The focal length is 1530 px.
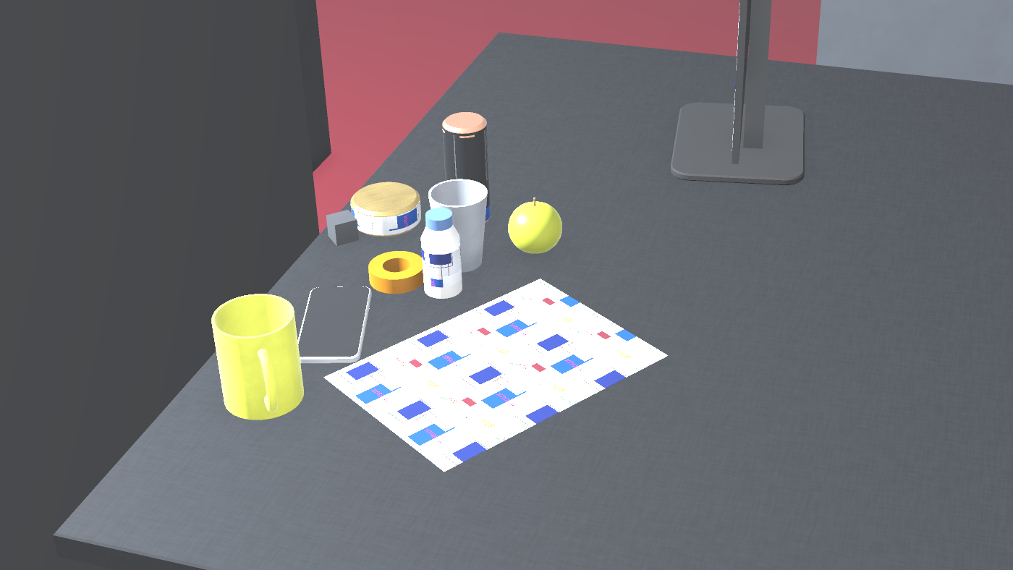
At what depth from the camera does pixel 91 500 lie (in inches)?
56.71

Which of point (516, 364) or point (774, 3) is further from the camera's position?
point (774, 3)

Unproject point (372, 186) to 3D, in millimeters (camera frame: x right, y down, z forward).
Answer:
(-166, -122, 1891)

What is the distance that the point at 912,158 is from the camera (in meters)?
1.986

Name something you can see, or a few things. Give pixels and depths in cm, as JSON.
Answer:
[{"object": "mug", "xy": [260, 360], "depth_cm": 148.5}, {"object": "bottle", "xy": [441, 254], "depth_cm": 169.8}]

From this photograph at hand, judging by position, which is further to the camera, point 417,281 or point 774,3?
point 774,3

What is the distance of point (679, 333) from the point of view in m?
1.653

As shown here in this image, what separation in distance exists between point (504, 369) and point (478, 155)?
324 millimetres

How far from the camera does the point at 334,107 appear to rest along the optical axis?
385.8cm

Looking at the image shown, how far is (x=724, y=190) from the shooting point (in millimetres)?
1926

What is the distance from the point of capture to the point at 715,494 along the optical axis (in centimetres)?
142.0

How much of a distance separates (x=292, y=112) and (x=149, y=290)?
1.609ft

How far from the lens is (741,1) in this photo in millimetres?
1651

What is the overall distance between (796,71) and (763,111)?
0.942ft

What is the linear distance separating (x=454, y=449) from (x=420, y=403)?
87mm

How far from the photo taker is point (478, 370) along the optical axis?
1.603 m

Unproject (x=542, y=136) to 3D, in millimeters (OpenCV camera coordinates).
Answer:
(49, -202, 2075)
